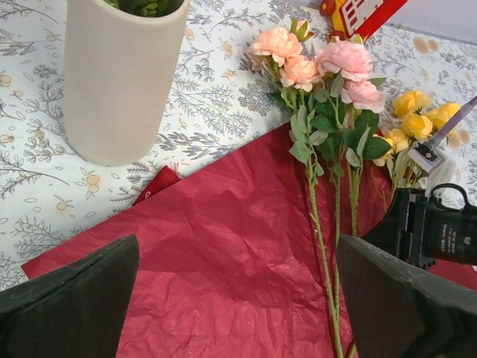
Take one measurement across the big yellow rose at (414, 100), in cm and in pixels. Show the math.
True size ≈ 6.1 cm
Opposite edges: (394, 108), (427, 96)
Size in the image = √((427 − 394)² + (108 − 96)²) = 35 px
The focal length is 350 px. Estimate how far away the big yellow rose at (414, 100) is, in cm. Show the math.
Distance = focal length × true size / size in the image = 350 × 6.1 / 35 = 61.0 cm
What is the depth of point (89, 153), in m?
0.363
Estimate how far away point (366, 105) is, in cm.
46.3
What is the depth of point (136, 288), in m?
0.354
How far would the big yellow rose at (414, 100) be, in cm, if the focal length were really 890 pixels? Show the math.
Distance = focal length × true size / size in the image = 890 × 6.1 / 35 = 155.1 cm
